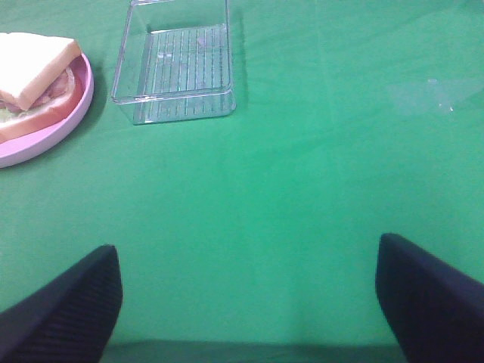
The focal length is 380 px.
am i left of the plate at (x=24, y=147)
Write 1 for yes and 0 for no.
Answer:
0
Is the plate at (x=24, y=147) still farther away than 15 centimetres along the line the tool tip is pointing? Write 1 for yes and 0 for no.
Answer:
1
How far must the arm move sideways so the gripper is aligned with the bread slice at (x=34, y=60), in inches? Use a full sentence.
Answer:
The off-center distance of the bread slice at (x=34, y=60) from the gripper centerline is 9.0 inches left.
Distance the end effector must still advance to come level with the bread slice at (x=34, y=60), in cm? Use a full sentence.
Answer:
Along the tool axis, the bread slice at (x=34, y=60) sits beyond the tool tip by 35.4 centimetres.
